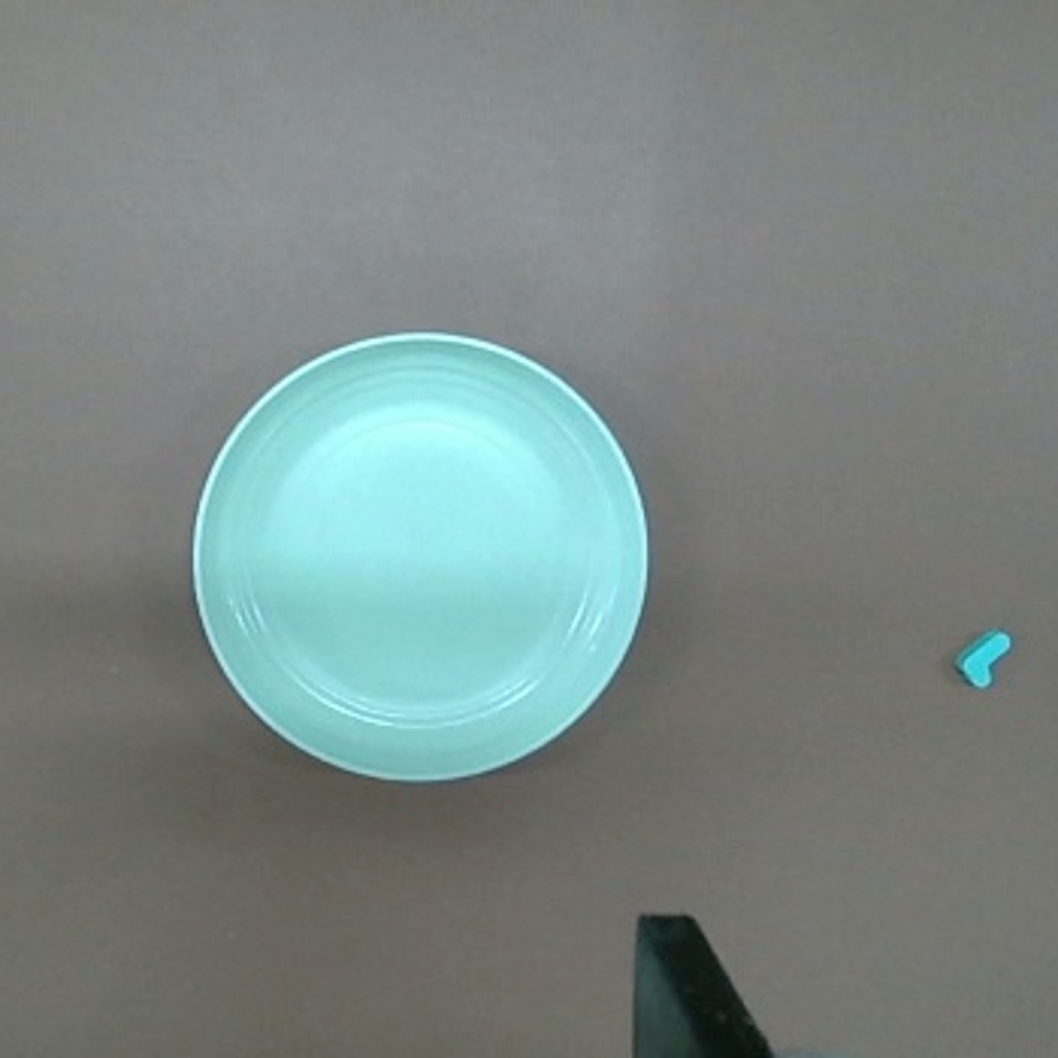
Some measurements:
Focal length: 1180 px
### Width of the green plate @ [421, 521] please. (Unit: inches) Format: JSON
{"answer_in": 7.8}

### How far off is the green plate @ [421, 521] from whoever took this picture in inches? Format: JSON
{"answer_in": 20.8}

